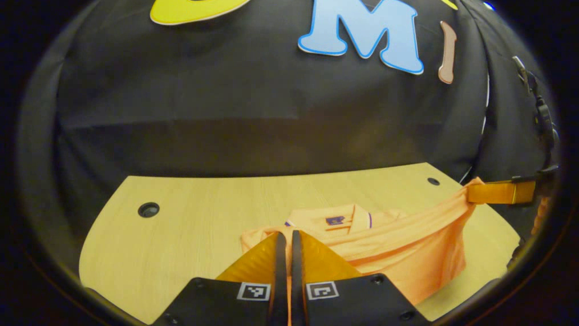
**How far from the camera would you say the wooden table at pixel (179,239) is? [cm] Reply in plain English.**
The distance from the camera to the wooden table at pixel (179,239) is 28.2 cm.

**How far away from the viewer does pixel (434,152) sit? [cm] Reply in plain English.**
Pixel (434,152) sits 64.0 cm from the camera.

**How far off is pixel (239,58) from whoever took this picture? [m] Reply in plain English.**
The distance between the lens and pixel (239,58) is 0.336 m.

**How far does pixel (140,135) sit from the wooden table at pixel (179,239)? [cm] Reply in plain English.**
The wooden table at pixel (179,239) and pixel (140,135) sit about 33.2 cm from each other.

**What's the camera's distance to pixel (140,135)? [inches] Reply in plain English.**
Pixel (140,135) lies at roughly 14.7 in from the camera.

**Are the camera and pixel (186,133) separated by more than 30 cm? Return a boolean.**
True

